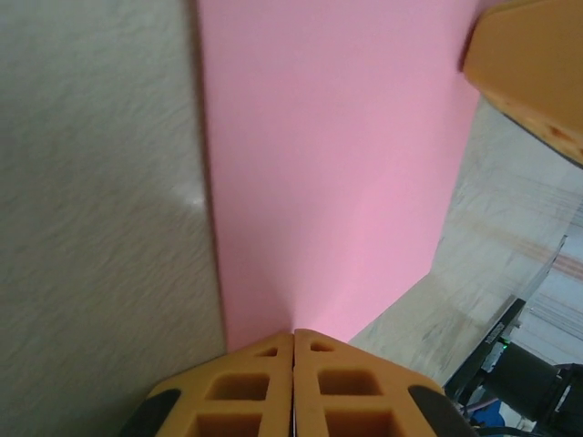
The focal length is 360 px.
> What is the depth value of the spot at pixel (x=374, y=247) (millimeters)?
106
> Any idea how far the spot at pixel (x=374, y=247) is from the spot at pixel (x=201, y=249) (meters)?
0.061
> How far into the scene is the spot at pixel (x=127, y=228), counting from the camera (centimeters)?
5.0
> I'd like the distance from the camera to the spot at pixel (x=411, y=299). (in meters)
0.152
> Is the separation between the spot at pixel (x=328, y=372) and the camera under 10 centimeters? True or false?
true
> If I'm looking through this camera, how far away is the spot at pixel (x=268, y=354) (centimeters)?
8.0
